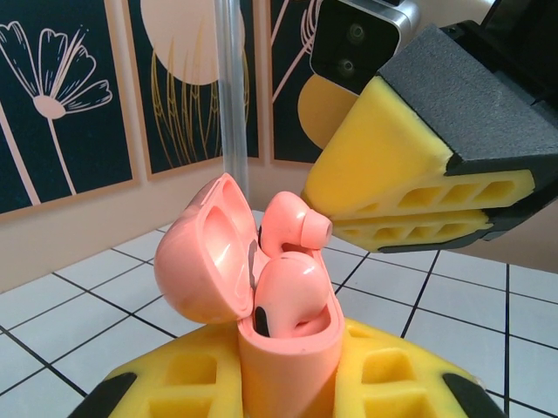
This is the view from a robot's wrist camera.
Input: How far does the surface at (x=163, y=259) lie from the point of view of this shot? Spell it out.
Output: six centimetres
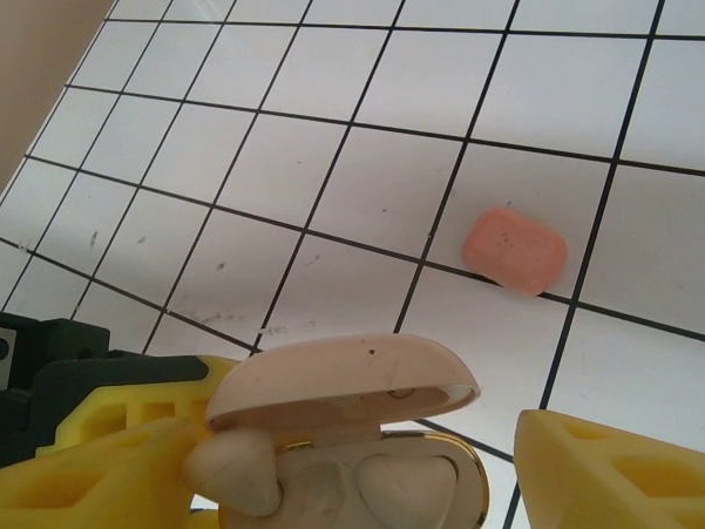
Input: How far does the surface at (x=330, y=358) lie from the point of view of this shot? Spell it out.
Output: eight centimetres
